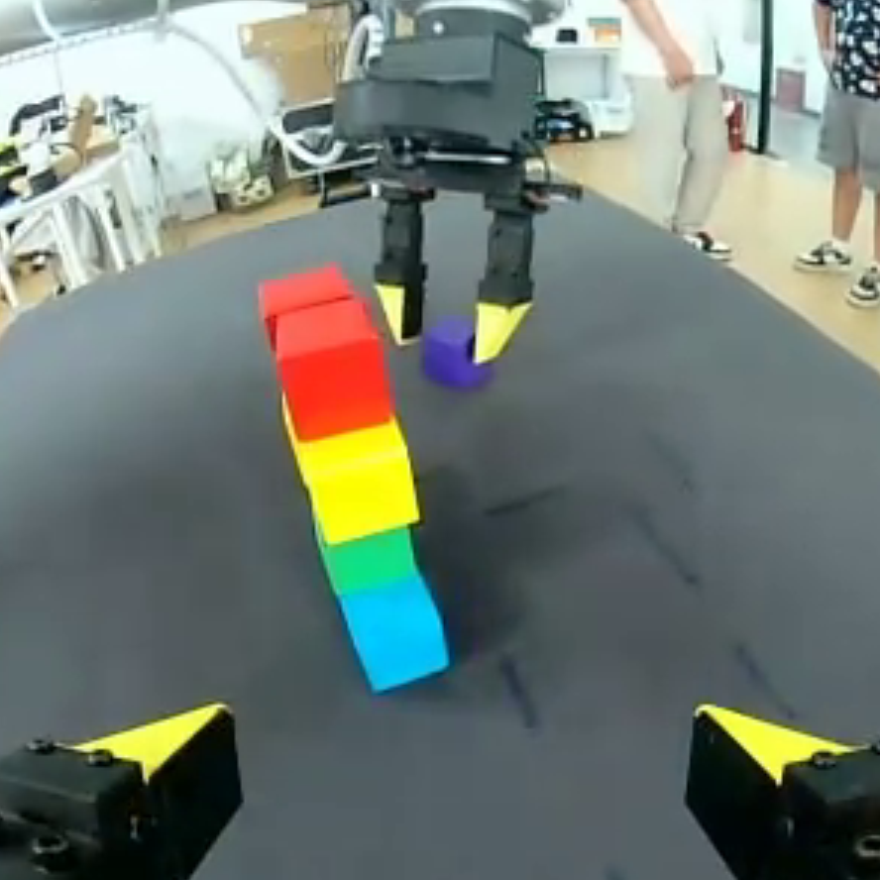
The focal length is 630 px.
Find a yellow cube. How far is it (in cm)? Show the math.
Location: (358, 474)
Endpoints: (304, 481), (408, 455)
Apparent size = sqrt((408 - 304)^2 + (481 - 455)^2) = 107 px
Real size: about 3.1 cm
Distance = focal length * real size / apparent size = 630 * 3.1 / 107 = 18.3 cm
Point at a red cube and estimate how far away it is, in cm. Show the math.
Location: (331, 361)
Endpoints: (280, 381), (381, 356)
Apparent size = sqrt((381 - 280)^2 + (381 - 356)^2) = 104 px
Real size: about 3.0 cm
Distance = focal length * real size / apparent size = 630 * 3.0 / 104 = 18.2 cm
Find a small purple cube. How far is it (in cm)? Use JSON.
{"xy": [450, 367], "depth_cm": 35.0}
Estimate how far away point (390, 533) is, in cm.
19.4
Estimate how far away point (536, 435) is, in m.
0.319
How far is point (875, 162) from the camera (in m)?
1.537
